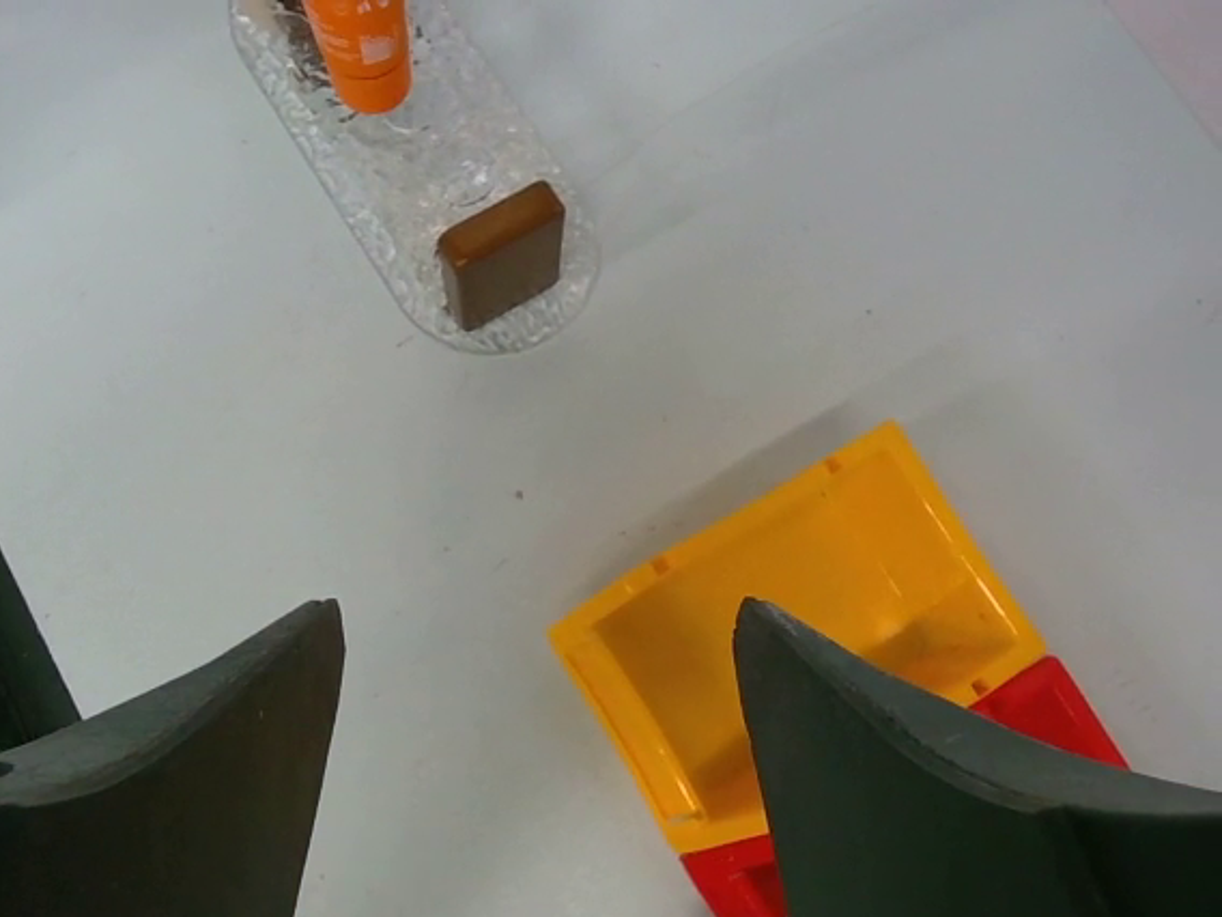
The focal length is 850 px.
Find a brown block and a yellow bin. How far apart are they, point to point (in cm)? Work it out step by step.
Brown block: at (502, 257), depth ≈ 38.7 cm
Yellow bin: at (857, 547), depth ≈ 43.5 cm
Gap across the image ≈ 22.6 cm
Depth gap = 43.5 − 38.7 = 4.8 cm
Total distance = √(gap across the image² + depth gap²) = √(22.6² + 4.8²) = 23.1 cm
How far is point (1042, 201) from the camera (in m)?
0.473
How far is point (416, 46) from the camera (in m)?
0.481
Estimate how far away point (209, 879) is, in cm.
9.0
